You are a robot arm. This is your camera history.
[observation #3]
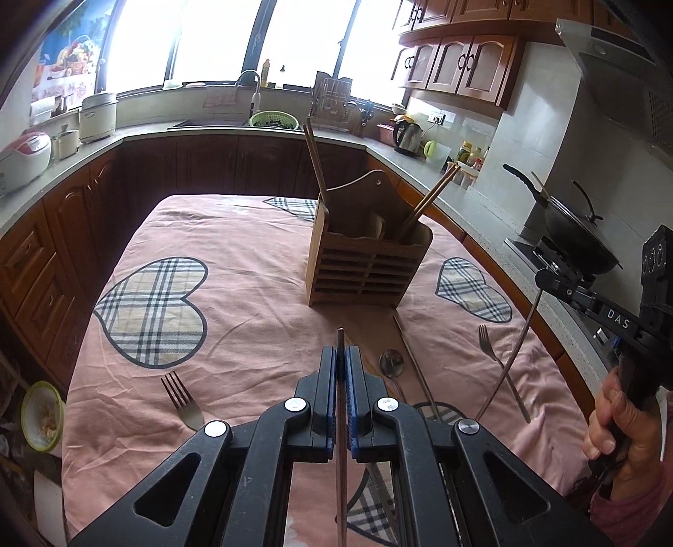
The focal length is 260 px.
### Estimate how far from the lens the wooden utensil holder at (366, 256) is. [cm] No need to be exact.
about 35 cm

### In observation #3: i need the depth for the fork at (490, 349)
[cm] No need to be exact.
about 41 cm

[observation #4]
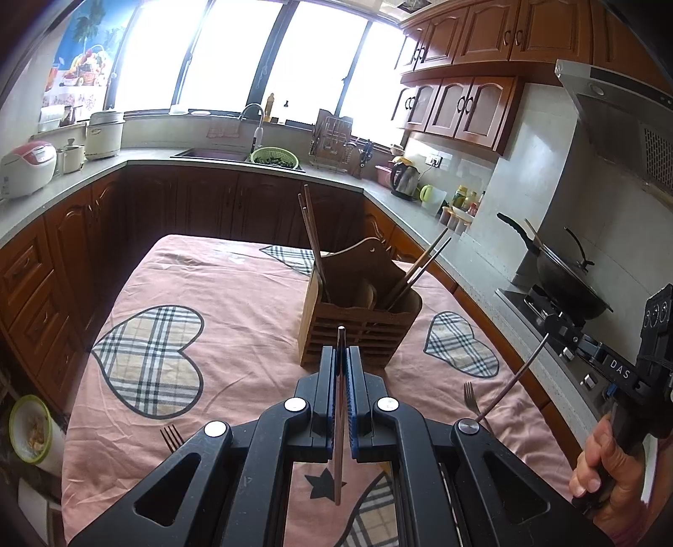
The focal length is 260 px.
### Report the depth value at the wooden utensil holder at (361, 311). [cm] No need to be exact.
about 35 cm

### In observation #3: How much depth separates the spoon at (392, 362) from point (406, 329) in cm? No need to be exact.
about 7 cm

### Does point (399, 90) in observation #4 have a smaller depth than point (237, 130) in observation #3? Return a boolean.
false

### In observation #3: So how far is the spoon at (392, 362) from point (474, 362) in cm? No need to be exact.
about 16 cm

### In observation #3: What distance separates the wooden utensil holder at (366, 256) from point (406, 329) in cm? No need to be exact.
about 14 cm

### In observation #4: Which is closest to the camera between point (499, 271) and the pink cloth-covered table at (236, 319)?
the pink cloth-covered table at (236, 319)

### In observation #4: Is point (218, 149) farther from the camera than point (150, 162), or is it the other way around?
point (218, 149)

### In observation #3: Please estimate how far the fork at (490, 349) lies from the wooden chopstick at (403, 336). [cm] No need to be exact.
about 18 cm

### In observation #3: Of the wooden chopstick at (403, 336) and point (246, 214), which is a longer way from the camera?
point (246, 214)

